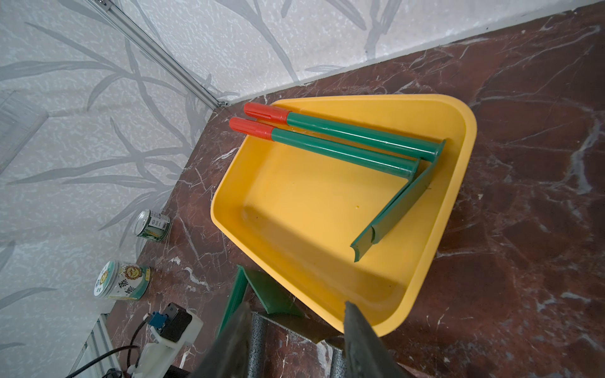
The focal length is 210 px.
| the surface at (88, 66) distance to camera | 56.3 cm |
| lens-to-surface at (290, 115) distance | 35.9 cm |
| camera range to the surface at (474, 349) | 19.1 cm |
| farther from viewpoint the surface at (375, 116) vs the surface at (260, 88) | the surface at (260, 88) |
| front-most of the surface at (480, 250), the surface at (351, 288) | the surface at (480, 250) |
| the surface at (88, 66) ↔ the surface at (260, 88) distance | 45.0 cm |
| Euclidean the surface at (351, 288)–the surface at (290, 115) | 26.3 cm |
